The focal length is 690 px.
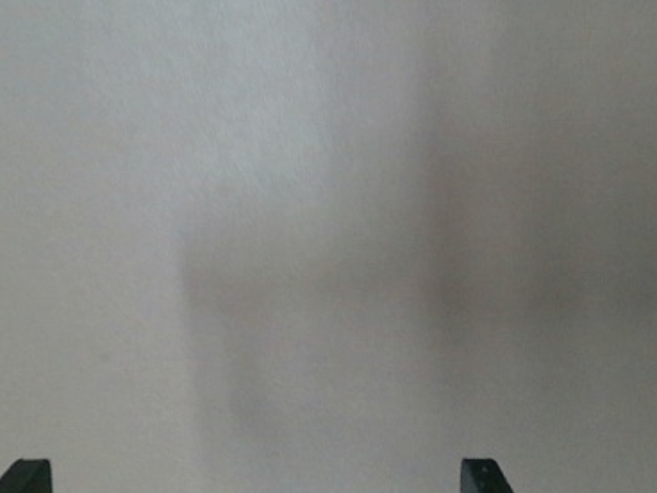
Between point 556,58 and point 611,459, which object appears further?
point 611,459

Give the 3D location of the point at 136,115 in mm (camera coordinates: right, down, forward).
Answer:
(-65, -44, 229)

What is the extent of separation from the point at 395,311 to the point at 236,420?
2.74 inches

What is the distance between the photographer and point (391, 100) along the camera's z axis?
222 millimetres

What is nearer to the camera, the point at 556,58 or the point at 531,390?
the point at 556,58

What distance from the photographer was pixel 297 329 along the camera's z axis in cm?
24.1

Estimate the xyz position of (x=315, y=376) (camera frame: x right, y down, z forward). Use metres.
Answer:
(-0.005, 0.045, 0.244)

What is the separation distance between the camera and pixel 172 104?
0.23m

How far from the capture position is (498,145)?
22.3 centimetres

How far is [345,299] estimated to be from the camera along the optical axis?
237mm

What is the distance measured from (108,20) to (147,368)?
121 millimetres

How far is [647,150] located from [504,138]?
4.5 centimetres

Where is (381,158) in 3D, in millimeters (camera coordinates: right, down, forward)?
(17, -29, 226)

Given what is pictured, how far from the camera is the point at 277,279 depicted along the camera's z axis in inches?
9.35

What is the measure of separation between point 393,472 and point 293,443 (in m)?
0.04

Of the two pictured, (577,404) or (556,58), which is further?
(577,404)

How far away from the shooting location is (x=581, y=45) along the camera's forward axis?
214 millimetres

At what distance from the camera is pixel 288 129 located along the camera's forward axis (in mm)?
226

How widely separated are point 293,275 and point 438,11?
0.322 feet

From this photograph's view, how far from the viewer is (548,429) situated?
24.2 cm

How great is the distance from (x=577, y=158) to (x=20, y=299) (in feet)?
0.65
